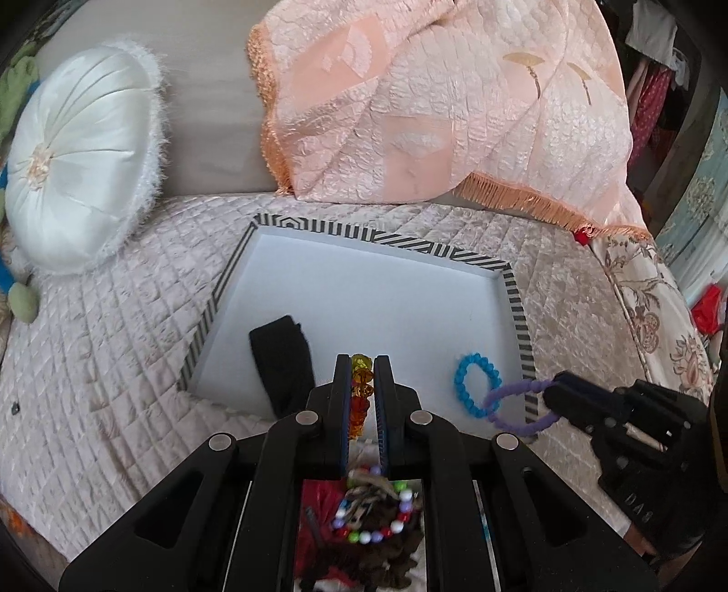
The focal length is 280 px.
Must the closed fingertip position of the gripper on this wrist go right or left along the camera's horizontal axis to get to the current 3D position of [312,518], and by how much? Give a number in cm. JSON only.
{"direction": "left", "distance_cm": 3.6}

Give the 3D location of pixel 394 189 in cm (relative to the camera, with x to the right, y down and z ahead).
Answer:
(5.1, -16.4, 39.9)

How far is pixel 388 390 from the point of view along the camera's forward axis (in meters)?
0.094

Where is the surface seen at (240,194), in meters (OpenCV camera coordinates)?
(-0.204, -0.177, 0.426)

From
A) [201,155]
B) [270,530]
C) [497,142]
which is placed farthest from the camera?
[201,155]

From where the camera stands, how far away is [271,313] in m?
0.282

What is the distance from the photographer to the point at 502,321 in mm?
311

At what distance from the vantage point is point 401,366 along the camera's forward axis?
0.876 ft

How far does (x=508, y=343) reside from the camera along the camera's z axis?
291 mm

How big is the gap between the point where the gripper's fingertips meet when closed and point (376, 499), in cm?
13.2

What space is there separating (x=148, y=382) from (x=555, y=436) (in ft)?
1.469

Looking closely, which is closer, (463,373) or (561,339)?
(463,373)

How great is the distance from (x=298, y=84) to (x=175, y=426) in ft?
1.343

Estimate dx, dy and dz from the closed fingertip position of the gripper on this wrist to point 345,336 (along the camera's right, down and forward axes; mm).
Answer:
(-14, 3, 147)

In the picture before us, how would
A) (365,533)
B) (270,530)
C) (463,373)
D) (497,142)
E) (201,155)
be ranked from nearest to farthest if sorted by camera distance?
(270,530)
(365,533)
(463,373)
(497,142)
(201,155)

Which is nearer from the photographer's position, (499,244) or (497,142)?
(497,142)

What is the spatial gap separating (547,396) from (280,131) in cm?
39.2

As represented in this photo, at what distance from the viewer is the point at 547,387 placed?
13.2cm

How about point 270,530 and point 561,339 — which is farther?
point 561,339

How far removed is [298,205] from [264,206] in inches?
2.10

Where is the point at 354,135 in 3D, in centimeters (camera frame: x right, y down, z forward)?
(-0.8, -23.2, 35.4)

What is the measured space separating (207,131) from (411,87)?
1.024 feet

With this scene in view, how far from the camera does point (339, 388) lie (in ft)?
0.315

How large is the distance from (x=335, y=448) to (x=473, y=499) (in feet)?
0.132

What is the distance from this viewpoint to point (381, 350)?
0.275 meters

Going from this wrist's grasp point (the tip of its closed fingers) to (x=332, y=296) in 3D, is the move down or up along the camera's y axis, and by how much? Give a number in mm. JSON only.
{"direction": "up", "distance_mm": 37}

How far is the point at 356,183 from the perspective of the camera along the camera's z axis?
1.299 ft
